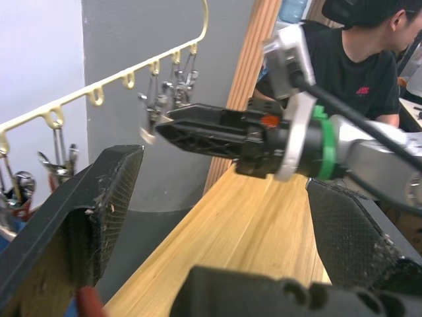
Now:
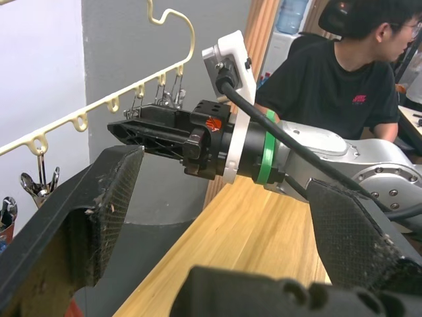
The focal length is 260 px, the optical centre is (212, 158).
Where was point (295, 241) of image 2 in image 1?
[295, 227]
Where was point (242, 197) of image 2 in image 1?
[243, 184]
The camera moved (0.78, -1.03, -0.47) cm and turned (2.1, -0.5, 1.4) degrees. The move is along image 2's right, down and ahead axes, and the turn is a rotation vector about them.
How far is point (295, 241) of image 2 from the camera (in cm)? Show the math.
In image 1: (295, 227)
Lens distortion: small
Corrected for the turn = (295, 227) rotated by (-2.1, 0.5, -1.4) degrees = (300, 235)
Disparity in y = 235 − 241 = -6 px, too small to triangulate
Depth ≈ 44.5 cm
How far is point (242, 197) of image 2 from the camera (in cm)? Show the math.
In image 1: (243, 184)
Lens distortion: small
Corrected for the turn = (243, 184) rotated by (-2.1, 0.5, -1.4) degrees = (246, 193)
Disparity in x = 246 − 242 = 4 px, too small to triangulate
Depth ≈ 55.2 cm
